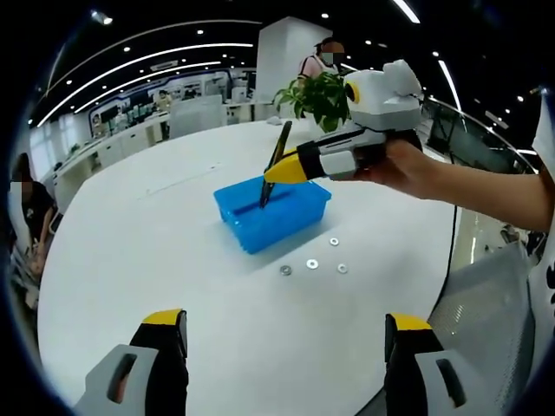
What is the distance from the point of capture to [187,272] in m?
0.234

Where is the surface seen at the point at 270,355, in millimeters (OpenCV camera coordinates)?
(-18, 147, 162)

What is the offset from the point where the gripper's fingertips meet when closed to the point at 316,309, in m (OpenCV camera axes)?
(0.034, 0.050, 0.092)

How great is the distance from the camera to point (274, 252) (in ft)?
0.897

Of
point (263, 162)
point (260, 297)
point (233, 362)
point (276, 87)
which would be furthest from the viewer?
point (276, 87)

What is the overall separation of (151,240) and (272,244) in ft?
0.749

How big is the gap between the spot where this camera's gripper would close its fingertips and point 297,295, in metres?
0.114

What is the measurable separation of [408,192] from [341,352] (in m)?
0.205

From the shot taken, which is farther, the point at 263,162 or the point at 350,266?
the point at 263,162

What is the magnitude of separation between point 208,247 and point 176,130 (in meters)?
1.290

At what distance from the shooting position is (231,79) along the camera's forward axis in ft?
14.095

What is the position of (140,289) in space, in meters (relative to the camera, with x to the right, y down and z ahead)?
(-0.219, 0.102, 0.198)

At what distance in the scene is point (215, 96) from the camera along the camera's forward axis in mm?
1081

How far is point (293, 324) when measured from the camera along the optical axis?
0.631ft

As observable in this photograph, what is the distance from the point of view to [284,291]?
0.226 meters

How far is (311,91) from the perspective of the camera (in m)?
0.522

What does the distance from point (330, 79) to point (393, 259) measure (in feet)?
1.995

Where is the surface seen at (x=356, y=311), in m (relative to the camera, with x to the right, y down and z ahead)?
(0.091, 0.115, 0.205)

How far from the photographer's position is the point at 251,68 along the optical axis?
4.171m

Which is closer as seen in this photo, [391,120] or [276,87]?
[391,120]

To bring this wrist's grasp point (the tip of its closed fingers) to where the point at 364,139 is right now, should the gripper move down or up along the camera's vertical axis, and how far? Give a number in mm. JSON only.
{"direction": "up", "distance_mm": 137}

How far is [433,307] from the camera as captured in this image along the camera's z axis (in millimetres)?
196

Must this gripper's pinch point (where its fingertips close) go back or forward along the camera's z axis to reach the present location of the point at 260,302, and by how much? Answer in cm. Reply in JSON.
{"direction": "forward", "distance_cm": 9.6}

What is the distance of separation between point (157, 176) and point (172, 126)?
0.943 meters

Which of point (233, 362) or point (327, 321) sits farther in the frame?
point (327, 321)

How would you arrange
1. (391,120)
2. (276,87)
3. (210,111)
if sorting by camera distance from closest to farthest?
(391,120), (210,111), (276,87)

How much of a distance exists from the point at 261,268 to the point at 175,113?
55.81 inches
